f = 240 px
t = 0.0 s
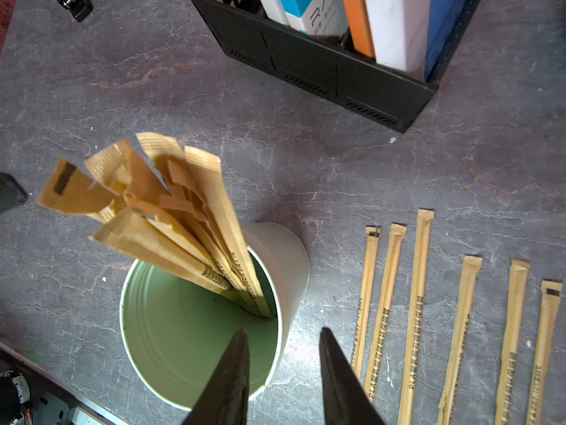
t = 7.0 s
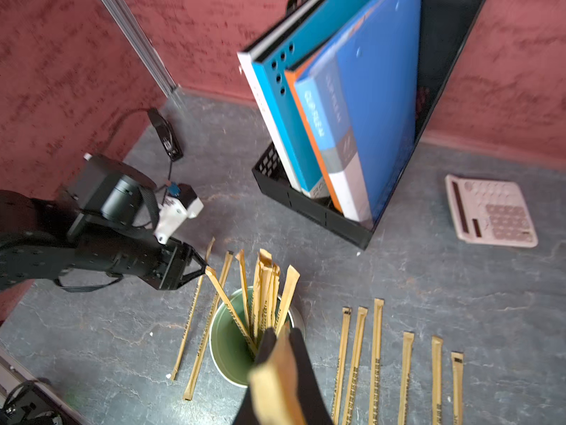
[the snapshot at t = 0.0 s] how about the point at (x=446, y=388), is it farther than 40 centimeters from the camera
nope
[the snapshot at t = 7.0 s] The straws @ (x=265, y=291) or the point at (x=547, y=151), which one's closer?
the straws @ (x=265, y=291)
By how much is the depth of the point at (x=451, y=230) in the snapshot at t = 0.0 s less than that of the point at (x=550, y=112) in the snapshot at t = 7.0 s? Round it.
15 centimeters
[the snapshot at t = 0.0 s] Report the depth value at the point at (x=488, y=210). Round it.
~25 centimeters
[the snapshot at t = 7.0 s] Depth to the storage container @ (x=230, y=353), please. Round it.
~32 centimeters
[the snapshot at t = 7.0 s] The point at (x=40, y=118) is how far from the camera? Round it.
~53 centimeters
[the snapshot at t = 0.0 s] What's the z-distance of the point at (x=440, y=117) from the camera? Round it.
~26 centimeters
